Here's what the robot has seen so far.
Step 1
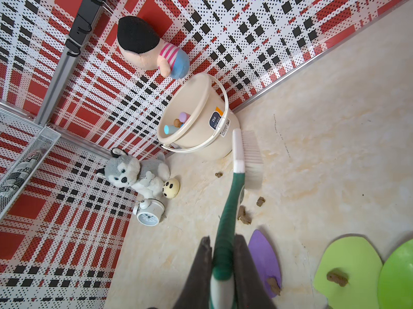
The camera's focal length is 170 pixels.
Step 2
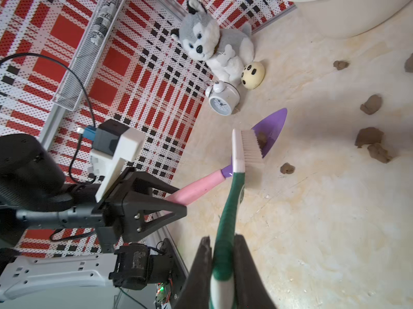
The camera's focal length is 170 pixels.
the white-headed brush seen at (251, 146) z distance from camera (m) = 0.180
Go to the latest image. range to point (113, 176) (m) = 0.225
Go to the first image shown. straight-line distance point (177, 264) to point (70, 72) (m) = 0.626
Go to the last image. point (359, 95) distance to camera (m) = 0.241
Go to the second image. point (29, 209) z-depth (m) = 0.230
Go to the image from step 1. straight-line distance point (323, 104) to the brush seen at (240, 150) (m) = 0.330
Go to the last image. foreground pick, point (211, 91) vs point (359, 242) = point (359, 242)
